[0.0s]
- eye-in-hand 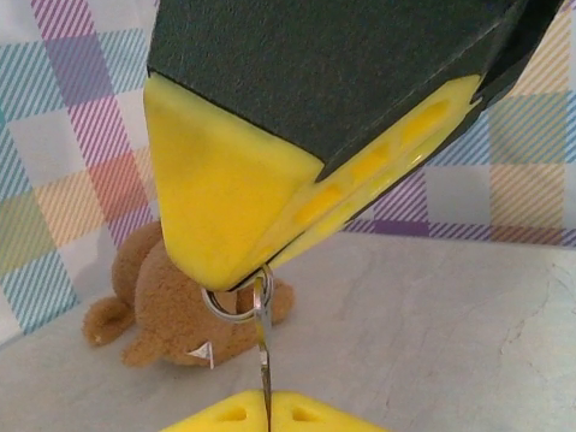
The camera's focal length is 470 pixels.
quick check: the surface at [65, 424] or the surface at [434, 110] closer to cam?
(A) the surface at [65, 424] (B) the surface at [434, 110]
(B) the surface at [434, 110]
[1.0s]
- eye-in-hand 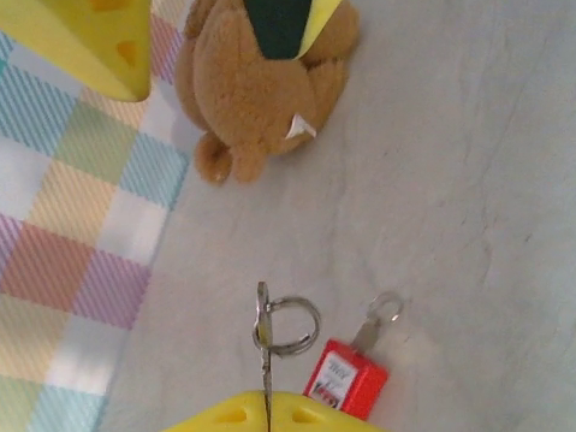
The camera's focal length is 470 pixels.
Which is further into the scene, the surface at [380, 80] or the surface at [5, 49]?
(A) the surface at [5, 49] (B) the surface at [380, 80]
(A) the surface at [5, 49]
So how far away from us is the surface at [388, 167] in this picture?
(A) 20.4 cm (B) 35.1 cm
(B) 35.1 cm
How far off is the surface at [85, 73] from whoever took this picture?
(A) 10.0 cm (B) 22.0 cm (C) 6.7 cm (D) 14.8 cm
(A) 10.0 cm
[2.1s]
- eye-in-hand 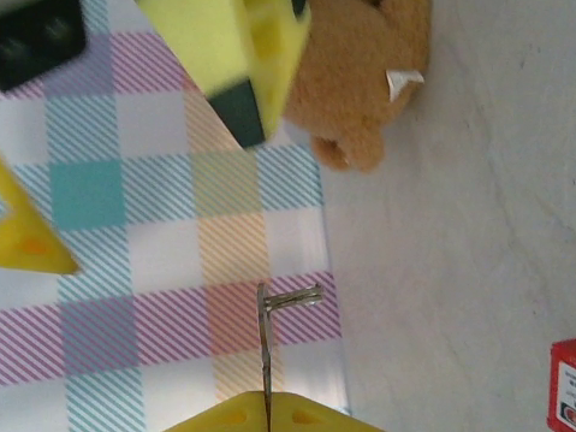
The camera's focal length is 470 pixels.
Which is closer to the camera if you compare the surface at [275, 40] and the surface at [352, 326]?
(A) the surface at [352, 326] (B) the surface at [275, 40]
(B) the surface at [275, 40]
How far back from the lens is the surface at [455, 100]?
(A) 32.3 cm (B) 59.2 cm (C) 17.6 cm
(A) 32.3 cm
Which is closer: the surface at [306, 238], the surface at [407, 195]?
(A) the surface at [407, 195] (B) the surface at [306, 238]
(A) the surface at [407, 195]
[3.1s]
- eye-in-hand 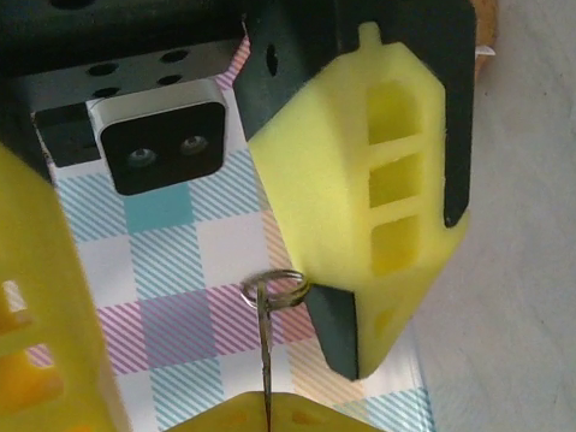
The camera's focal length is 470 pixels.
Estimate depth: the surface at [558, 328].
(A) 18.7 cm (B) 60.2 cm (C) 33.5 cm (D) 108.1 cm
(C) 33.5 cm
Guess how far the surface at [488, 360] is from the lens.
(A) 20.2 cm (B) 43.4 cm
(B) 43.4 cm
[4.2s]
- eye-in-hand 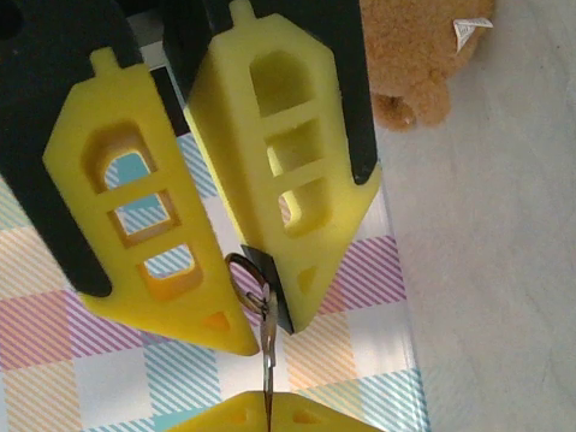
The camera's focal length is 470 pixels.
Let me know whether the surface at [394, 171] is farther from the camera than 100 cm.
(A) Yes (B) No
(B) No
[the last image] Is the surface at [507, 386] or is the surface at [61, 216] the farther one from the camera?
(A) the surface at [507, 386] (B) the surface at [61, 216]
(A) the surface at [507, 386]
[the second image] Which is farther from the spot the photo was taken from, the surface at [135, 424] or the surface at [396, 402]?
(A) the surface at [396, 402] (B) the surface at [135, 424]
(B) the surface at [135, 424]
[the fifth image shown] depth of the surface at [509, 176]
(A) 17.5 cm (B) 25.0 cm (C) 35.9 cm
(C) 35.9 cm
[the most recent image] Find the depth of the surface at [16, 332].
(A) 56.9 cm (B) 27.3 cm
(A) 56.9 cm
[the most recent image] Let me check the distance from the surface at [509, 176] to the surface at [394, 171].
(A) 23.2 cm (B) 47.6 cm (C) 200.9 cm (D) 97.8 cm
(A) 23.2 cm
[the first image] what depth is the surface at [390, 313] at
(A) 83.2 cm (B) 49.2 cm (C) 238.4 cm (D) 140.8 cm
(B) 49.2 cm
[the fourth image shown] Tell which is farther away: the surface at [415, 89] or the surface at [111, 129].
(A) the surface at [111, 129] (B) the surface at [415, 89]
(A) the surface at [111, 129]
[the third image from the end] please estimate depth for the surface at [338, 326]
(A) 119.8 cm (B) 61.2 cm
(B) 61.2 cm
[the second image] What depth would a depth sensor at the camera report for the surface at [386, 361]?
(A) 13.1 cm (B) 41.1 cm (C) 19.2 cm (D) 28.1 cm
(D) 28.1 cm
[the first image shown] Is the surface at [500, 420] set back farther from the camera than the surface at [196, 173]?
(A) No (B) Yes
(B) Yes
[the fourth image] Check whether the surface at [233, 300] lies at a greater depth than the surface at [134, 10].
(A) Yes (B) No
(A) Yes
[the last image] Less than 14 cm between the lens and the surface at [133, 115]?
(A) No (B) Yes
(B) Yes
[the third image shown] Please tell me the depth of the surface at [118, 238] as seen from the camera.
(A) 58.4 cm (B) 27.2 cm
(A) 58.4 cm
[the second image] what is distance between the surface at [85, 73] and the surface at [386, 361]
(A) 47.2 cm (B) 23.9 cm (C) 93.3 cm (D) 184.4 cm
(B) 23.9 cm
